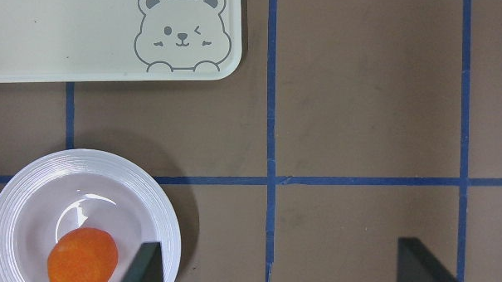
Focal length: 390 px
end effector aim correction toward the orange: left by 188mm, down by 128mm
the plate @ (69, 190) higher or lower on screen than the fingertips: higher
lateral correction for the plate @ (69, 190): left
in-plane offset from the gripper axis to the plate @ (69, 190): left by 226mm, down by 71mm
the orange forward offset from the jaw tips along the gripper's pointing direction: 236mm
